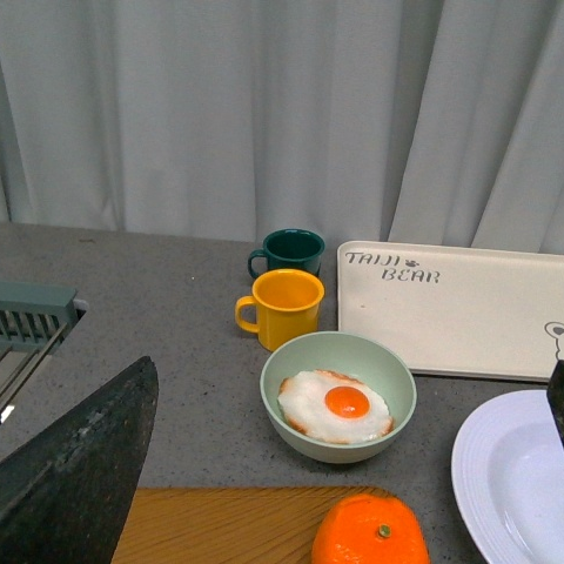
If fog creeps into the image from the bottom edge, which of the yellow mug or the orange at (366, 529) is swallowed first?
The orange.
To look directly at the plate at (519, 499), should a person sharing the camera's viewpoint turn right or left?
Right.
